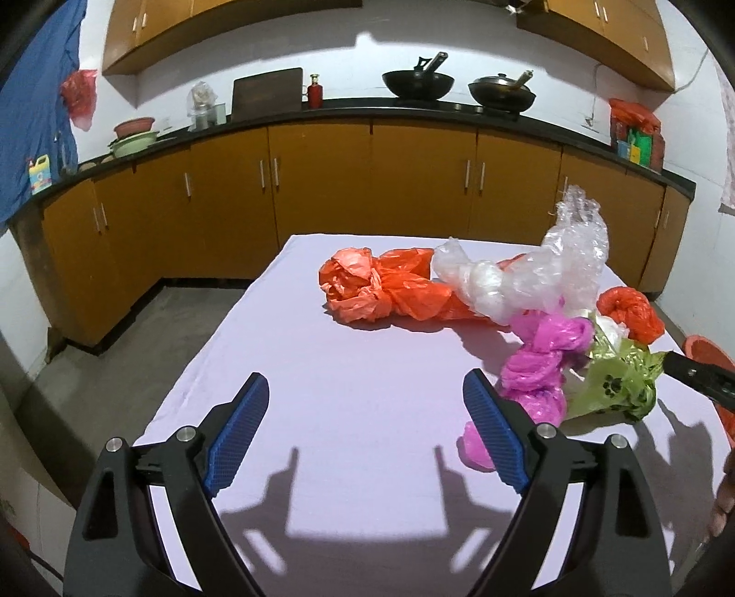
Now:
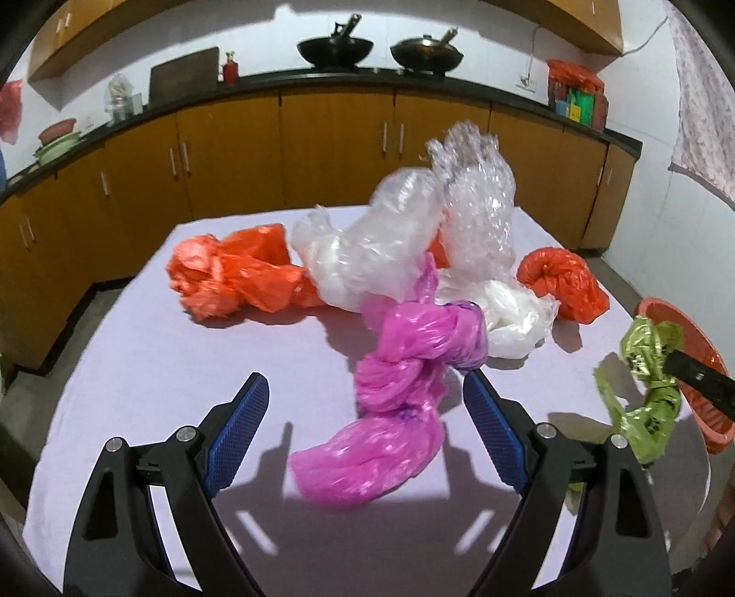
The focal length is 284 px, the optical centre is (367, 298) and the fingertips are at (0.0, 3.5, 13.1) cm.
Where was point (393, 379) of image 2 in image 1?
[543, 365]
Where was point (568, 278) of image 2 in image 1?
[635, 310]
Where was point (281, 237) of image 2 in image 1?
[429, 260]
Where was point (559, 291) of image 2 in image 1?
[628, 320]
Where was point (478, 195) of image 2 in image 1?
[581, 245]
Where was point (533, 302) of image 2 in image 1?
[613, 326]
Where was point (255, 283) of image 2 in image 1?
[415, 294]
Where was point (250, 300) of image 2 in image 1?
[403, 308]
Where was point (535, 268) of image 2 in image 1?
[609, 303]
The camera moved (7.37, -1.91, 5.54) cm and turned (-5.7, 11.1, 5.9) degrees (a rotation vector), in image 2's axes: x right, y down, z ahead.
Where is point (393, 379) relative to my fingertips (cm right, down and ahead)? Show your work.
Match in image 1: (543, 365)
Lens distortion: too large to triangulate
Depth ≈ 12.0 cm
Right of the camera ≈ 1.2 cm
Down from the camera ≈ 3.6 cm
Offset = (right, down, depth) - fingertips = (1.2, 3.6, 12.0) - (0.0, 3.5, 13.1) = (1.2, 0.1, -1.1) cm
If I closed now, would that point be between the fingertips? yes
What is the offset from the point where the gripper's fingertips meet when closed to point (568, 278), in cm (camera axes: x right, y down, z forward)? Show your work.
Match in image 1: (635, 310)
Lens distortion: too large to triangulate
Depth ≈ 19.8 cm
Right of the camera ≈ 17.3 cm
Down from the camera ≈ -1.7 cm
Offset = (right, down, depth) - fingertips = (17.3, -1.7, 19.8) - (0.0, 3.5, 13.1) = (17.3, -5.2, 6.7) cm
If I closed now, would that point be between the fingertips? no
